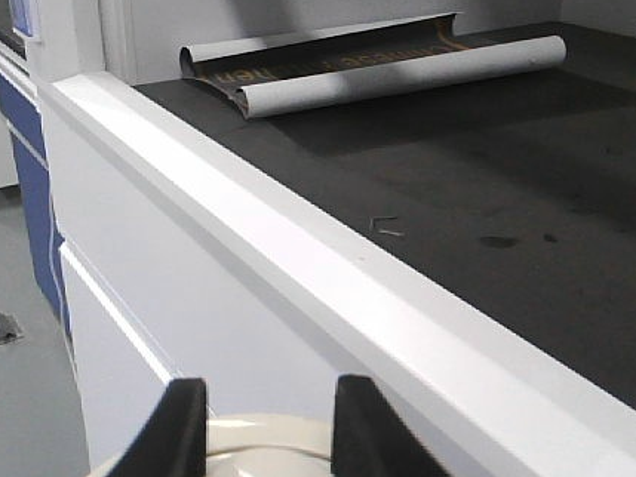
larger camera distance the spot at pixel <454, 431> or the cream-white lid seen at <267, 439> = the spot at pixel <454, 431>
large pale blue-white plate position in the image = no large pale blue-white plate visible
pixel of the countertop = <445, 157>
